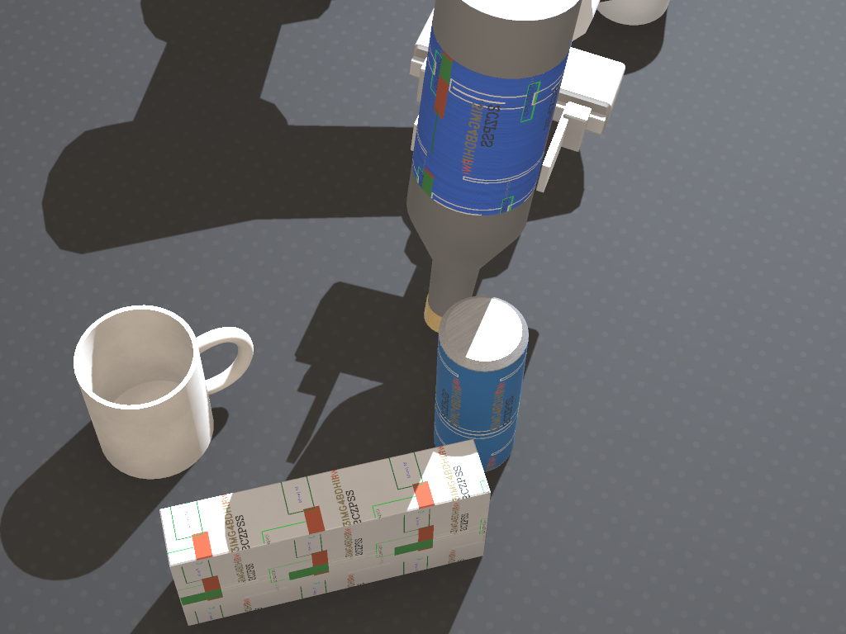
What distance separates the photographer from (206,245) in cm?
103.4

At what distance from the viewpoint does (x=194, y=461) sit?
0.933 metres

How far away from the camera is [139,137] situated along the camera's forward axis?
109.0 cm

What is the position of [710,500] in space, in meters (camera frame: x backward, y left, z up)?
(-0.925, -0.186, -0.119)

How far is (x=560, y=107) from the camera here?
2.914 ft

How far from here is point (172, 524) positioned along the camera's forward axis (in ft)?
2.665

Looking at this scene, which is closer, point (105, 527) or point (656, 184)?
point (105, 527)

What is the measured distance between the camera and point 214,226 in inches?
41.08

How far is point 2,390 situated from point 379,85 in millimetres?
377

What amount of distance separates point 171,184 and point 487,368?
0.354m

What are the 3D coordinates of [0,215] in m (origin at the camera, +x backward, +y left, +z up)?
(-1.046, 0.310, 0.074)

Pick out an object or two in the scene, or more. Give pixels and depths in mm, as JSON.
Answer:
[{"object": "box", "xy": [327, 531], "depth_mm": 814}, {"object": "can", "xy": [480, 376], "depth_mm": 830}]

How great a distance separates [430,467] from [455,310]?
3.68 inches

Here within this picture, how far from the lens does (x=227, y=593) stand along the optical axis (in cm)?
84.8

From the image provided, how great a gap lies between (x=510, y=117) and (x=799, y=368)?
1.089 ft

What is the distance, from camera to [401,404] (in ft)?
3.155

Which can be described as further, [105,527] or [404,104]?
[404,104]
